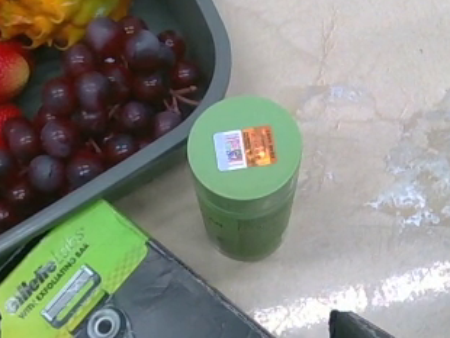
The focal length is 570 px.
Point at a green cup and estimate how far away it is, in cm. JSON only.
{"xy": [244, 141], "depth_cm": 24.2}
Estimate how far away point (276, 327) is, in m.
0.322
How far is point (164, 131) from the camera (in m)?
0.323
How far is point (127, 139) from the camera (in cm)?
31.2
